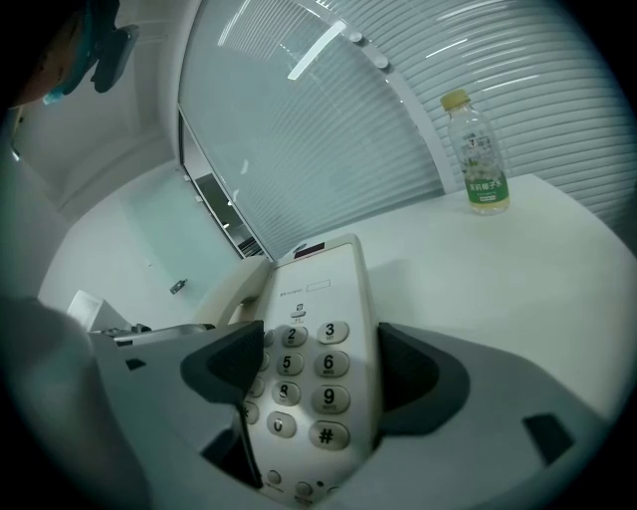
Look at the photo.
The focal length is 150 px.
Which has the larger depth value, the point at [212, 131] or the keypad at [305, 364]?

the point at [212, 131]

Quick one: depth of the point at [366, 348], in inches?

2.7 inches

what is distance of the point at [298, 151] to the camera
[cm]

46.5 centimetres

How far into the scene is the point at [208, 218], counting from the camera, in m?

1.511 metres

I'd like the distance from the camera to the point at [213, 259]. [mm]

1501 millimetres

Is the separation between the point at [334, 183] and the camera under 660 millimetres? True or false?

true

